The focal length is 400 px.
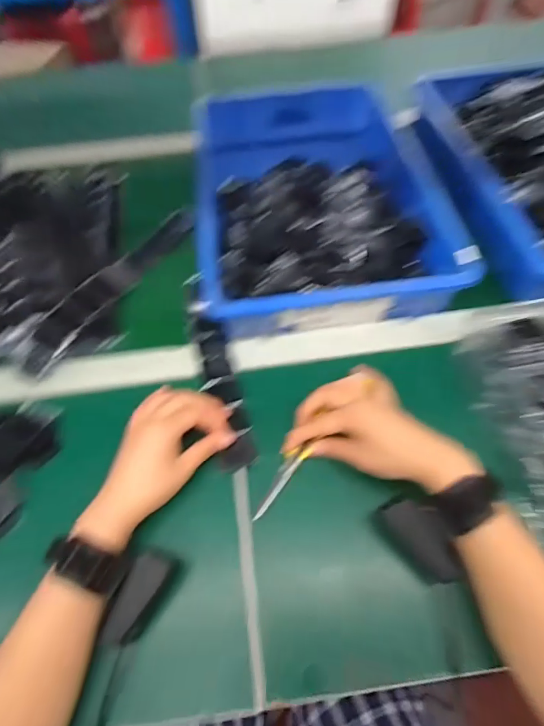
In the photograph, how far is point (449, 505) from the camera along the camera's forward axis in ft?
1.03

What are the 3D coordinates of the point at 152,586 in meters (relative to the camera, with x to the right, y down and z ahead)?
(-0.094, 0.176, 0.310)

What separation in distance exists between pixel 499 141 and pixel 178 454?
0.55 metres

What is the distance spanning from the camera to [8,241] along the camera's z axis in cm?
52.9

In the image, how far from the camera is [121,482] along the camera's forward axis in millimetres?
345

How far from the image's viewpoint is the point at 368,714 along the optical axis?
43.0cm

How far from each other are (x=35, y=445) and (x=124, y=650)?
21.0cm

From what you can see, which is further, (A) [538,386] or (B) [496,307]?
(B) [496,307]

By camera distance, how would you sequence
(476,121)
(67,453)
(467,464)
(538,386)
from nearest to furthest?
(467,464), (538,386), (67,453), (476,121)

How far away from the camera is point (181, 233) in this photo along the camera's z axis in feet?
1.95

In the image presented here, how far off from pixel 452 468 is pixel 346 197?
36.1 cm

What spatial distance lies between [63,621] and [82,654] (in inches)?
1.33

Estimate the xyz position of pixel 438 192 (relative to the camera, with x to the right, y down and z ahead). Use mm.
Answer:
(205, -210, 496)

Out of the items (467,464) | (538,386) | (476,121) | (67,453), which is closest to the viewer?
(467,464)

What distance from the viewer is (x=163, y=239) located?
57.2cm

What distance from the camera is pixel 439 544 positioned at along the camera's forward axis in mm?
319

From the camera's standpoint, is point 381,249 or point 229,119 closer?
point 381,249

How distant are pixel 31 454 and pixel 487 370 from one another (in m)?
0.47

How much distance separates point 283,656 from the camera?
36.4cm

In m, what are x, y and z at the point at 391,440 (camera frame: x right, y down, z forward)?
(0.102, 0.066, 0.338)

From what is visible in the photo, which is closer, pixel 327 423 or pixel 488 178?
pixel 327 423

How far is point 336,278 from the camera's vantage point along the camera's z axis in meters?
0.45

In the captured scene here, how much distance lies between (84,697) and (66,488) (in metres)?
0.19
